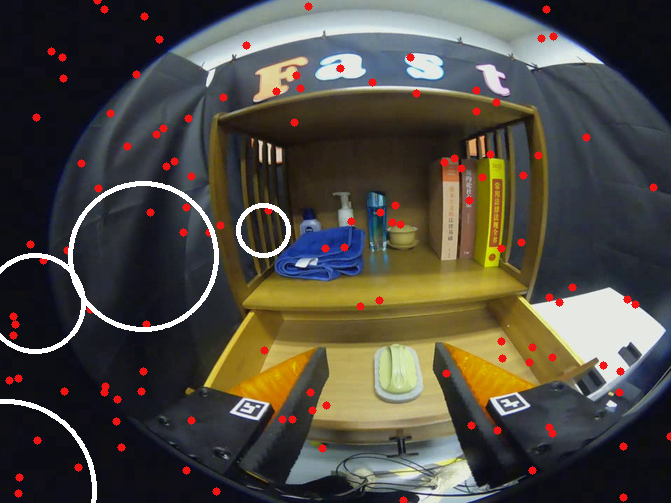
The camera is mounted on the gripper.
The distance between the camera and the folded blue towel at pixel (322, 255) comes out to 48.3 cm.
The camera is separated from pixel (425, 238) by 66.8 cm.
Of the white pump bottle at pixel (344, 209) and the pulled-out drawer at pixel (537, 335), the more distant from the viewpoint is the white pump bottle.
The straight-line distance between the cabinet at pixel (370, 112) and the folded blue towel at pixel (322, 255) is 35.0 cm.
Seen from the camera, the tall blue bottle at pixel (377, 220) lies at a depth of 61.8 cm.
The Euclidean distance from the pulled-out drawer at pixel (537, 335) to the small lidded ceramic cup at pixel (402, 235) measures 43.6 cm.
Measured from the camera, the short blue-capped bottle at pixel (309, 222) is 65.6 cm away.
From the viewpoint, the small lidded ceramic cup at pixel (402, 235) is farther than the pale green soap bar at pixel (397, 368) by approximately 27.7 cm.
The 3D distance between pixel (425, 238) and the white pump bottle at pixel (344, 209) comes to 26.9 cm.
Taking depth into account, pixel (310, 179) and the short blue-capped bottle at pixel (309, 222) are 15.0 cm apart.
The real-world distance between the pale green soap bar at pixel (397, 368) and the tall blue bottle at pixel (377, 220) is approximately 43.9 cm.
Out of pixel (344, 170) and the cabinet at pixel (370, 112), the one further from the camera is pixel (344, 170).
